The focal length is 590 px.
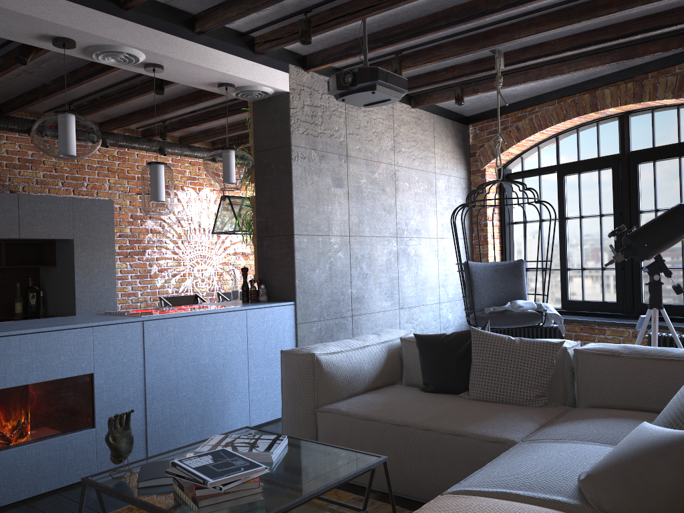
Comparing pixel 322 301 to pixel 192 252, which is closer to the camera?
pixel 322 301

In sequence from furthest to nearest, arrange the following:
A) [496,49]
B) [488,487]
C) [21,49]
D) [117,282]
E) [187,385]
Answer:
[117,282]
[496,49]
[21,49]
[187,385]
[488,487]

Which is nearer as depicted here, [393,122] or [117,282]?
[393,122]

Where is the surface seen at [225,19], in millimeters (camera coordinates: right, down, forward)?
(-704, -1453, 3577)

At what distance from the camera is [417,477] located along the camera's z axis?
2.72m

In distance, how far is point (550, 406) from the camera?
2.95m

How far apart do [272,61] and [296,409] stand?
99.2 inches

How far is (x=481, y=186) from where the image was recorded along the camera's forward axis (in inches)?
184

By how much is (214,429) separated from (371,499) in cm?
142

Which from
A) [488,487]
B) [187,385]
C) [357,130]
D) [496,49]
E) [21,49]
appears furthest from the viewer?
[357,130]

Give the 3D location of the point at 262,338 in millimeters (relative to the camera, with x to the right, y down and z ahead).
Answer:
(-561, 553, 4164)

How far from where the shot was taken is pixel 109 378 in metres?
3.27

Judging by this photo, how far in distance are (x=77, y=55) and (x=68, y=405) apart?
2.04 meters

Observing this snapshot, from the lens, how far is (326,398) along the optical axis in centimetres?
316

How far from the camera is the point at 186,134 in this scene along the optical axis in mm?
7167

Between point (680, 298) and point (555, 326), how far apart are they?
38.6 m

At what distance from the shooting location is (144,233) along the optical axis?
686 cm

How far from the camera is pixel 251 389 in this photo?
4.07 metres

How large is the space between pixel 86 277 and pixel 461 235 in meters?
3.86

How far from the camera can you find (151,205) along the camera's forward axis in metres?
3.68

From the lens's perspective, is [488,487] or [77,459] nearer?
[488,487]

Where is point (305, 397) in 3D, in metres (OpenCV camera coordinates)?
(-0.19, 0.73, 3.16)

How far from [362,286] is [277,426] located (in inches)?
58.1
